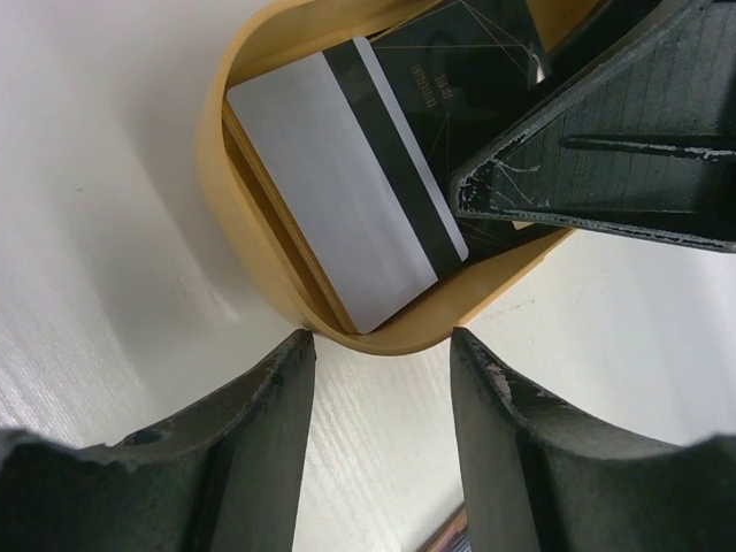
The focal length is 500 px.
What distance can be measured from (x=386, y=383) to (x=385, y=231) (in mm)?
59

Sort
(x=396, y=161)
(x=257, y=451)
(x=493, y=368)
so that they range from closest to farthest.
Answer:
(x=257, y=451) < (x=493, y=368) < (x=396, y=161)

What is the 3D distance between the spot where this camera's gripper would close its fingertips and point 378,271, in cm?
2.5

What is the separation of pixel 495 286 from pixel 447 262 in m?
0.021

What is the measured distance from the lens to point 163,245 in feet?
0.497

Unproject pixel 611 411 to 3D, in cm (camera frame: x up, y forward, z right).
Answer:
(-6.9, 24.6, 12.4)

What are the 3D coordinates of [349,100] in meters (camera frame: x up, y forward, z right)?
(0.056, 0.160, -0.006)

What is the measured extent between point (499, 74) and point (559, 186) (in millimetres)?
67

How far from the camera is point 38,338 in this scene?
0.450 ft

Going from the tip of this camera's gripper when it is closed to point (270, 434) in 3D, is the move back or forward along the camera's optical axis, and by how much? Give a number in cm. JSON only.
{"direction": "back", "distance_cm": 5.8}

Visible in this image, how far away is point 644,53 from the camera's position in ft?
0.381

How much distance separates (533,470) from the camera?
0.064 m

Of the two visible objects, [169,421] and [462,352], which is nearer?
[169,421]

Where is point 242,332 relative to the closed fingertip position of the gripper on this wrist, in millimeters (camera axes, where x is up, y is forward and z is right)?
(1, 13, -45)

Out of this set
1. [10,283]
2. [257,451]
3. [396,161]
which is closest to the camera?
[257,451]

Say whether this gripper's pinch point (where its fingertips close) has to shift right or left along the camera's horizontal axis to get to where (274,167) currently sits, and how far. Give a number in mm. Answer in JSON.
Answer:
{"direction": "left", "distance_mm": 32}

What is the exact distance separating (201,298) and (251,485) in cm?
8.8

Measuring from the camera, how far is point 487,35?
17.9cm

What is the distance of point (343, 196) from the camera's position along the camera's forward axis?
0.522 feet

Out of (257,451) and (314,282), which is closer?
(257,451)

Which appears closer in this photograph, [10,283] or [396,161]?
[10,283]

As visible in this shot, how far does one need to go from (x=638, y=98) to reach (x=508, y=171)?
0.121 feet

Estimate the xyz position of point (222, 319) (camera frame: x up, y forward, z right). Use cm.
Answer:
(-1.4, 15.9, -4.6)

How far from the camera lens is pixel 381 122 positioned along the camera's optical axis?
0.543ft

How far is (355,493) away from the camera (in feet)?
0.593

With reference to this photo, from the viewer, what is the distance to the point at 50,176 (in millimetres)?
139

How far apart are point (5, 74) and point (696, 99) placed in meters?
0.179
